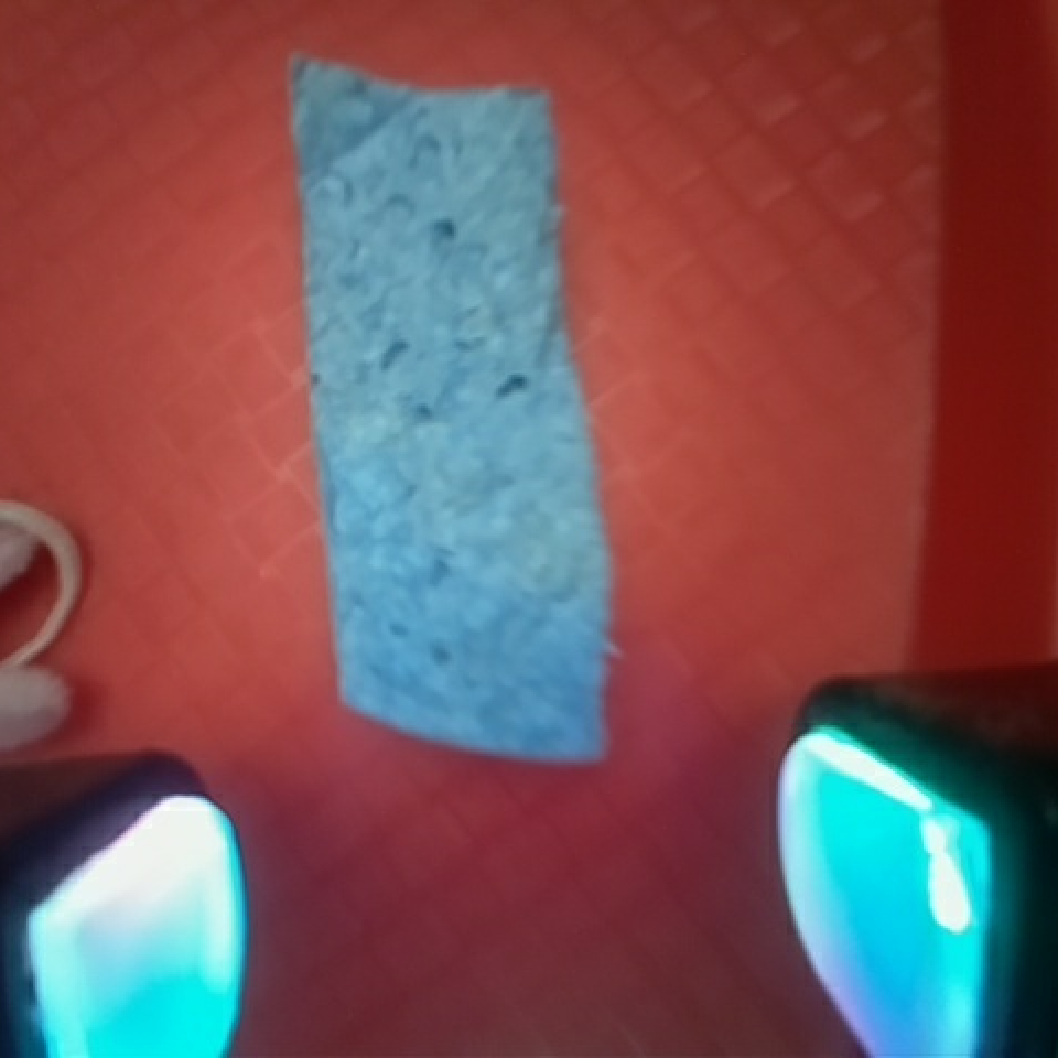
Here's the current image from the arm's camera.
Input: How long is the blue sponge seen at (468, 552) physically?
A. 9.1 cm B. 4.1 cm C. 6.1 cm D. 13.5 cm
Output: C
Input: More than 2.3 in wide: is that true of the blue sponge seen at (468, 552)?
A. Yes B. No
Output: B
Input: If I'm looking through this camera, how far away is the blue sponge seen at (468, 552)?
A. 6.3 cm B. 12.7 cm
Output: A
